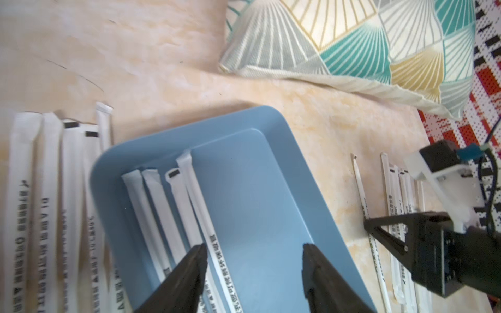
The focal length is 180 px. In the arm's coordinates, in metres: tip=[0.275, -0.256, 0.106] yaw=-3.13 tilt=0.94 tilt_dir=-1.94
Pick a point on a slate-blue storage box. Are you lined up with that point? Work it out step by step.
Slate-blue storage box: at (258, 203)
Spot straight below the gripper: (212, 243)
Gap right in the picture ≈ 0.051 m
Gap up in the picture ≈ 0.038 m
Picture right, in the arm's axes = (cos(yaw), sin(yaw)) = (cos(-3.13), sin(-3.13)) = (-1.000, -0.012)
Picture up, in the arm's axes = (-sin(yaw), cos(yaw)) = (0.012, -1.000)
Move = gap right × picture right + gap up × picture up = 0.051 × (-1.000, -0.012) + 0.038 × (0.012, -1.000) = (-0.051, -0.039) m
Target = tip + move = (0.275, -0.256) + (-0.051, -0.039) = (0.224, -0.295) m
Length of the move = √((-0.051)² + (-0.039)²) = 0.064 m
Lined up (within 0.02 m)? 0.064 ≥ 0.02, so no
